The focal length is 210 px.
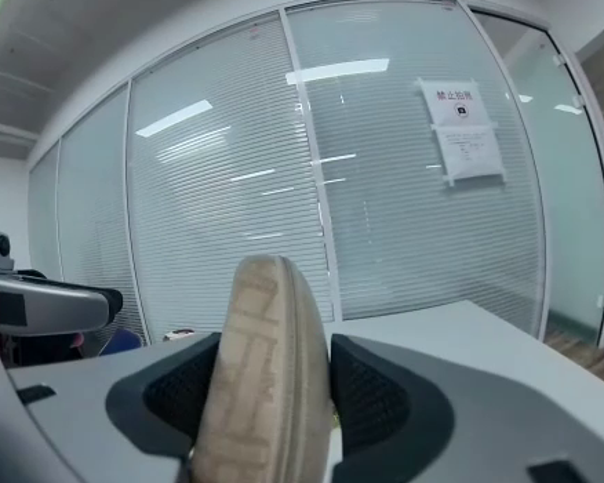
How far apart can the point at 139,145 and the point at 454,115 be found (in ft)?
5.340

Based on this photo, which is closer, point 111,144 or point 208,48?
point 208,48

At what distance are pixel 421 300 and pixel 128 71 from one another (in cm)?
223.1

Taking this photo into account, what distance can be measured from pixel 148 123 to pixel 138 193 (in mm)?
431

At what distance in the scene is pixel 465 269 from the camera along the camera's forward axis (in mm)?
776

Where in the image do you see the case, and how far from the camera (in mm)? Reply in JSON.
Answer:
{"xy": [264, 410], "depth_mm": 64}

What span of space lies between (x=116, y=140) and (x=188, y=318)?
123.1 centimetres

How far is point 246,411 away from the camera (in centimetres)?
6.3

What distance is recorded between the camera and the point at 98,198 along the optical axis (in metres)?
0.991

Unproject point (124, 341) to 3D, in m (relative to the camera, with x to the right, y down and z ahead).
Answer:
(-0.738, 0.439, 0.649)

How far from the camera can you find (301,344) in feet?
0.257

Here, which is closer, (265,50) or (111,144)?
(265,50)

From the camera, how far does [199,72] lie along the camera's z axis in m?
0.860

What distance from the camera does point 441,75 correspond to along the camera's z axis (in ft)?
2.385

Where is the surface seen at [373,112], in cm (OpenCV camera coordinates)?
(31.2, -53.9, 78.3)

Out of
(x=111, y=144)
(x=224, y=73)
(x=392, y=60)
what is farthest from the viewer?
(x=111, y=144)

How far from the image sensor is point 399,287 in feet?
2.672

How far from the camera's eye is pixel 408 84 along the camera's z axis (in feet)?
2.469
